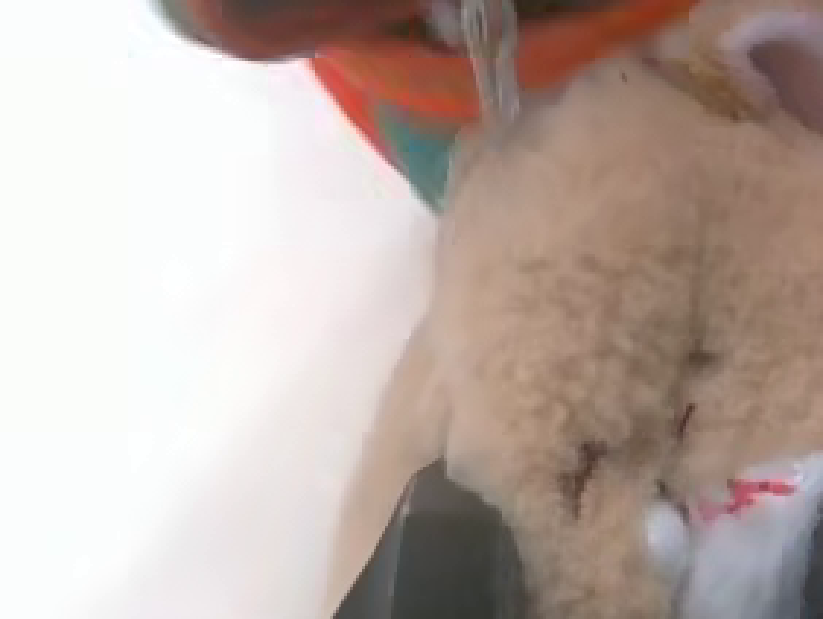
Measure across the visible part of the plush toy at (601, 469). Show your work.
True size ≈ 3.5 cm
Edges: (380, 415), (816, 523)
Size in the image = √((816 - 380)² + (523 - 415)²) = 449 px
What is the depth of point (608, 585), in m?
0.08
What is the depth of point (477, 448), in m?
0.08
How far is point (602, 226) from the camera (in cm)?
8.3
